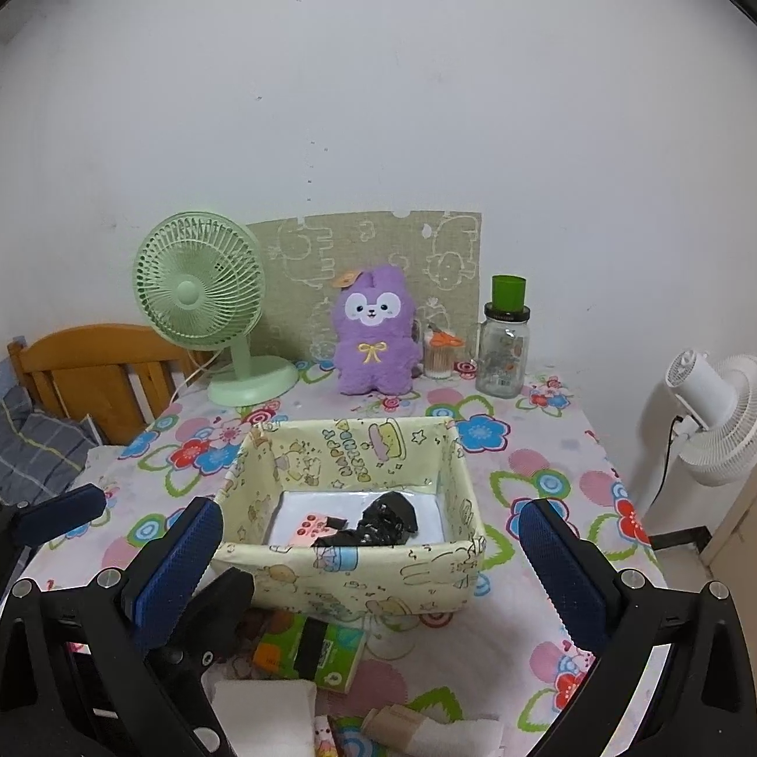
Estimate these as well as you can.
will need to grip the purple plush, how wide is it
Report lengths in inches.
4.9 in.
Estimate the camera's range to the purple plush. Report lengths in inches.
21.9 in.
Roughly how far is the yellow cartoon-print fabric box at pixel column 358, row 453 from the purple plush at pixel column 377, row 353 in the actual scene? Report lengths in inches.
9.5 in.
